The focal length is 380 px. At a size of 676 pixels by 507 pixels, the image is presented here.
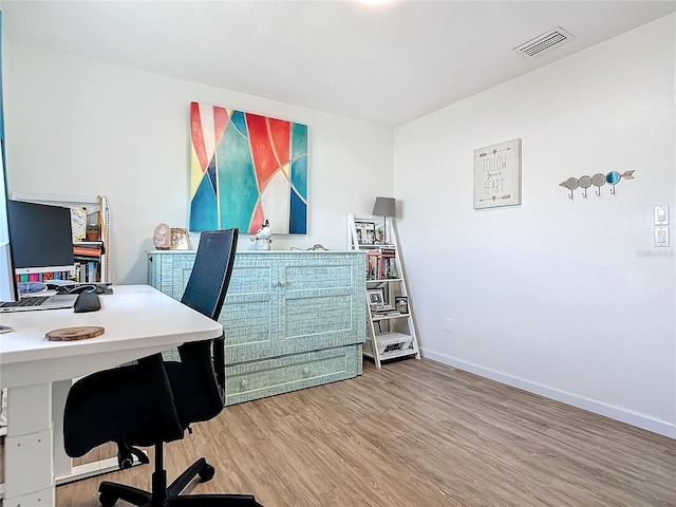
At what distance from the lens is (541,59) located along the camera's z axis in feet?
8.68

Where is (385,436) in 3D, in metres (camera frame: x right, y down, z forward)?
(0.27, 1.03, 2.13)

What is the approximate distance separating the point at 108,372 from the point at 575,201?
2.84m

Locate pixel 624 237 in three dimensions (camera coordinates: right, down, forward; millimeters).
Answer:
(1789, -102, 2359)

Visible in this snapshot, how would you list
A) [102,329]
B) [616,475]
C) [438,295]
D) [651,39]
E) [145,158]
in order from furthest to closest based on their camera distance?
[438,295]
[145,158]
[651,39]
[616,475]
[102,329]

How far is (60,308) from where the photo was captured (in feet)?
4.57

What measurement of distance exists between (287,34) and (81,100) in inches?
59.3

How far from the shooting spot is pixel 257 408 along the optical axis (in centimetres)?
253

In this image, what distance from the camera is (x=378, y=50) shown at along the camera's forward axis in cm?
249

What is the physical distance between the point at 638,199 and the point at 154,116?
332cm

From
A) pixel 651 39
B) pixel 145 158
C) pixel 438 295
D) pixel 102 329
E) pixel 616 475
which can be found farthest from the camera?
pixel 438 295

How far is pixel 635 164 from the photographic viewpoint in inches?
91.0

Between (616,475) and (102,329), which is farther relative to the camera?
(616,475)

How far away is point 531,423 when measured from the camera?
233 centimetres

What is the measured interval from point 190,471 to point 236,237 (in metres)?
1.04

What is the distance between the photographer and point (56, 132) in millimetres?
2512

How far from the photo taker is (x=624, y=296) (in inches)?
92.9

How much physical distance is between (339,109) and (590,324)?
2685 millimetres

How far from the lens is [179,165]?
9.62ft

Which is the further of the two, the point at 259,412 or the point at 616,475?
the point at 259,412

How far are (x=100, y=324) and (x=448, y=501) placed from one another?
150cm

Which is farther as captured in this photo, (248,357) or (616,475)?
(248,357)

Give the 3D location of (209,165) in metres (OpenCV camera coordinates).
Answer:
(-1.02, -0.70, 3.00)
